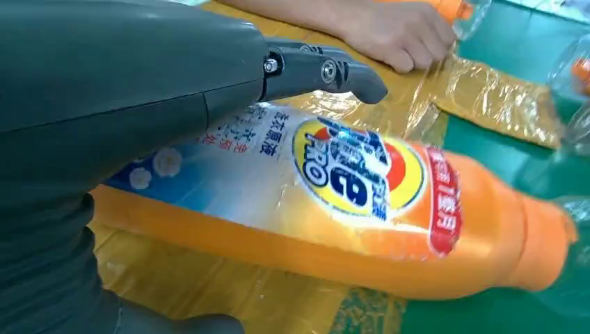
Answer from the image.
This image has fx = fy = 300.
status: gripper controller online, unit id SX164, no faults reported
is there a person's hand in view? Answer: yes, near the top
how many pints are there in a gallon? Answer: there are 8 pints in a gallon.
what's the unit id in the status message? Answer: the unit id is SX164.
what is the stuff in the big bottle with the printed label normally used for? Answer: washing clothes
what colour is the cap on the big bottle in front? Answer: orange
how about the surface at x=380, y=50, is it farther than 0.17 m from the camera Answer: yep
